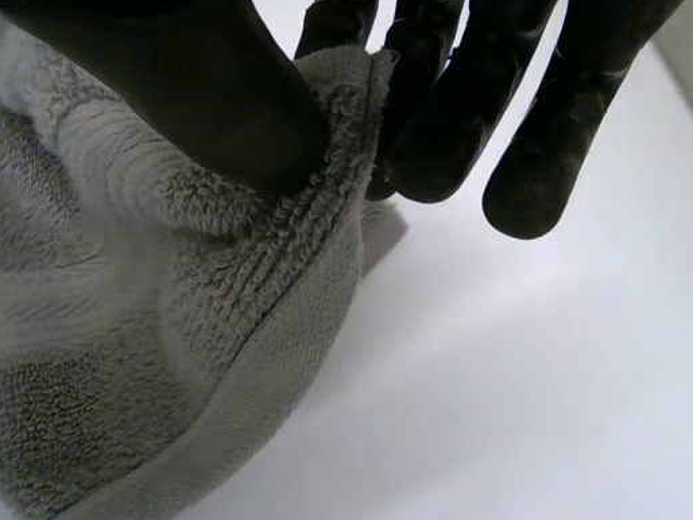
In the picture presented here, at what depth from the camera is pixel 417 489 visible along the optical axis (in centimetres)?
25.6

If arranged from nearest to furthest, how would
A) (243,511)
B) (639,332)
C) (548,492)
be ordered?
(243,511), (548,492), (639,332)

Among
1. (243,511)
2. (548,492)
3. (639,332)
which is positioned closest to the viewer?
(243,511)

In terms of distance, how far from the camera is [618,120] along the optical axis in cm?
48.9

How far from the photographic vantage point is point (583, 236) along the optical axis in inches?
15.40

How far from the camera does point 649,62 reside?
57.3 cm

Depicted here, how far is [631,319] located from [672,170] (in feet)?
0.692

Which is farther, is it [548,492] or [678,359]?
[678,359]

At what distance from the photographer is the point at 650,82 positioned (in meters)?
0.555

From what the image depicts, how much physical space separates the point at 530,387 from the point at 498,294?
0.056 metres

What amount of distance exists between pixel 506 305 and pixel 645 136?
305 mm

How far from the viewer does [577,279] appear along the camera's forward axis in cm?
36.6

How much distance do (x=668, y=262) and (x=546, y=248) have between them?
0.516ft

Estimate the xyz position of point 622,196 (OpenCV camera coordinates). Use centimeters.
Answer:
(23.4, -5.4, 44.3)

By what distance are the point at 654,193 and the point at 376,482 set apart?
384 mm

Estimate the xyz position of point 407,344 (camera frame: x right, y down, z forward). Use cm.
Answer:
(3.2, 4.4, 27.8)

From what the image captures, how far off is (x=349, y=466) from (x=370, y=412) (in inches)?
1.03

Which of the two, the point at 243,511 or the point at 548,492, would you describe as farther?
the point at 548,492

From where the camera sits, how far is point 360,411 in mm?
256

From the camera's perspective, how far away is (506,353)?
12.03 inches

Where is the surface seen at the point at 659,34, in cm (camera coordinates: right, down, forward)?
(36.2, -26.1, 59.0)

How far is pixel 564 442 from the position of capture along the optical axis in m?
0.306

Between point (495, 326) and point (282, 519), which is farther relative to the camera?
point (495, 326)
